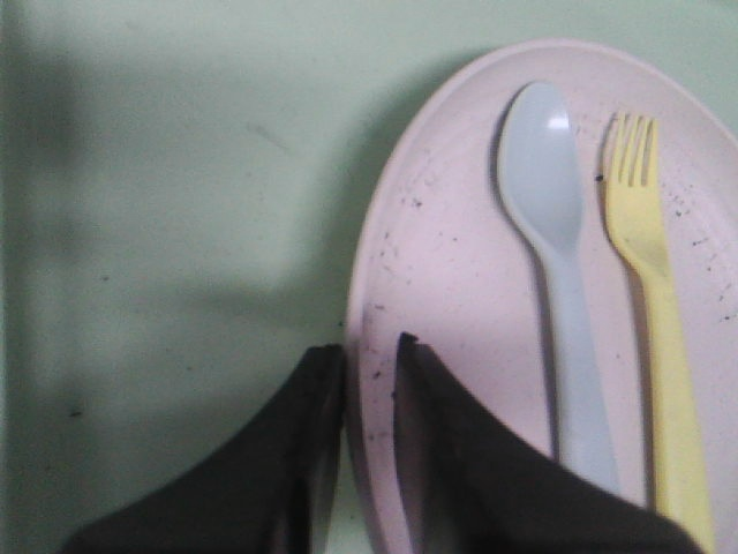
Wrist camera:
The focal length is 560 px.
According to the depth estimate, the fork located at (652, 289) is 19.9 centimeters from the camera.
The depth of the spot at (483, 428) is 8.5 centimeters.
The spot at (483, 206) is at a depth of 17.7 centimeters.
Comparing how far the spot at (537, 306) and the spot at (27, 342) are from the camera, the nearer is the spot at (27, 342).
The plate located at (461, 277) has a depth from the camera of 16.9 centimeters.
